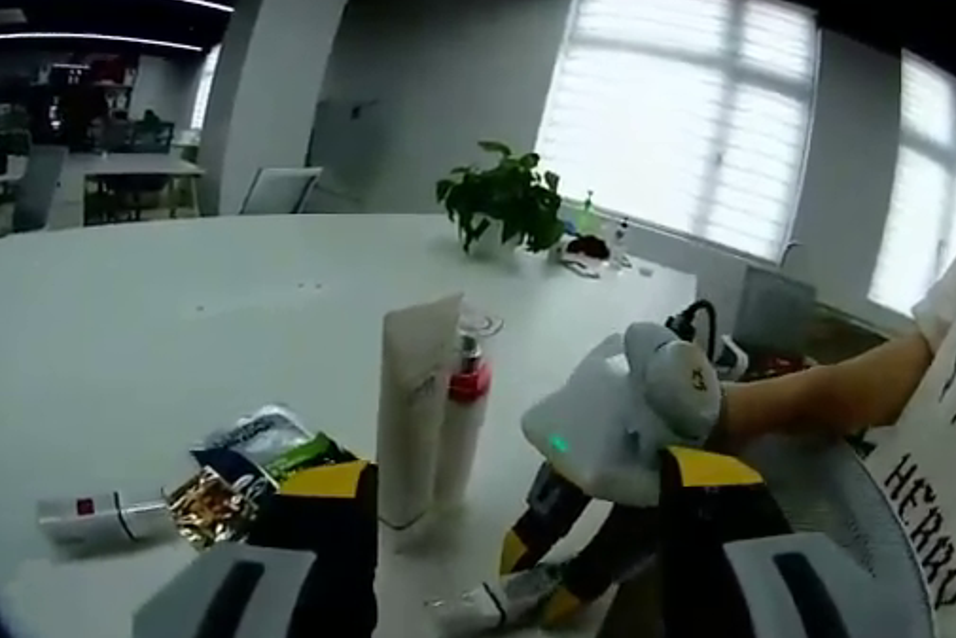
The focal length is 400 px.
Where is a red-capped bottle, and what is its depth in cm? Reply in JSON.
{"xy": [466, 411], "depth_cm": 24.0}
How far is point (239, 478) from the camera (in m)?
0.223
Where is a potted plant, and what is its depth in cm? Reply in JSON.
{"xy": [510, 197], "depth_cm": 107.6}
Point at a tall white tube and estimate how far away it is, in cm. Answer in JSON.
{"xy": [417, 404], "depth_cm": 19.5}
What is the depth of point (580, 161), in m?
2.544
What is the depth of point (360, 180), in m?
3.184
